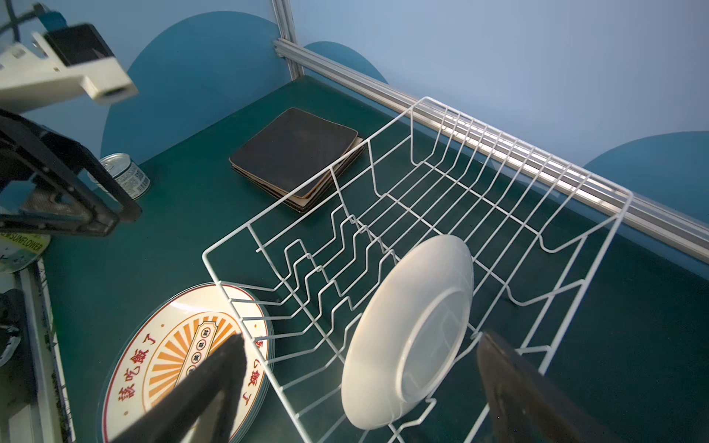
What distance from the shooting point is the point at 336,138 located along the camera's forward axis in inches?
21.12

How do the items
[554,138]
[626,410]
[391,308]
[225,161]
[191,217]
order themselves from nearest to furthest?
[391,308], [626,410], [554,138], [191,217], [225,161]

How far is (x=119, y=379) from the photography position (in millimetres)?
309

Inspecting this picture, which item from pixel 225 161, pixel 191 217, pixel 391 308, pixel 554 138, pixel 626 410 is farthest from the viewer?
pixel 225 161

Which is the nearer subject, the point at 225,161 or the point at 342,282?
the point at 342,282

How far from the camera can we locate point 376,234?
43.0 cm

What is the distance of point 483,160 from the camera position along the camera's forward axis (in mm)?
479

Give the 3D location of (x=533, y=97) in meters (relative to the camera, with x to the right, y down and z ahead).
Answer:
(0.289, -0.158, 0.405)

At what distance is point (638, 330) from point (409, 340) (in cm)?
35.7

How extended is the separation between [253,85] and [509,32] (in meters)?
0.67

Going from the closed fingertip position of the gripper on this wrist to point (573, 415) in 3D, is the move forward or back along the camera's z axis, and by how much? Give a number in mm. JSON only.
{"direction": "back", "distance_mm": 36}

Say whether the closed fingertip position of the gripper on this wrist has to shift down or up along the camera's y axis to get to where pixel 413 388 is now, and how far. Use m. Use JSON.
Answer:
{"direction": "down", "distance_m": 0.102}

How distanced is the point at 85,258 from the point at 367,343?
22.12 inches

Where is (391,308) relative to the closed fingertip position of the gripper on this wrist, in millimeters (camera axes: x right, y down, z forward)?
(29, 29, 102)

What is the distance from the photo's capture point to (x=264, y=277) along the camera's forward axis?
1.327 feet

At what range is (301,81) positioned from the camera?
2.516 feet

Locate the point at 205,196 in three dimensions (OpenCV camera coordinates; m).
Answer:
(-0.315, -0.010, 0.518)

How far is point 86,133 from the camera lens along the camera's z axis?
0.54 metres

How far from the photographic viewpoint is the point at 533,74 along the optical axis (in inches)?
15.29

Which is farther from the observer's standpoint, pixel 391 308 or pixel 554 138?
pixel 554 138

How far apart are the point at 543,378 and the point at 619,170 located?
18.65 inches

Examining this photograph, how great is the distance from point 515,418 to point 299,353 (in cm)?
31.0

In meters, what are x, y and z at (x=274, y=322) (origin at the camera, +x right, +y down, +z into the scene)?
(-0.118, 0.164, 0.359)

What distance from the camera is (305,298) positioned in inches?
14.91

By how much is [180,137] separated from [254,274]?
1.600 ft

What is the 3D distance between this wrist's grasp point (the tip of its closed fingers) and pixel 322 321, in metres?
0.29
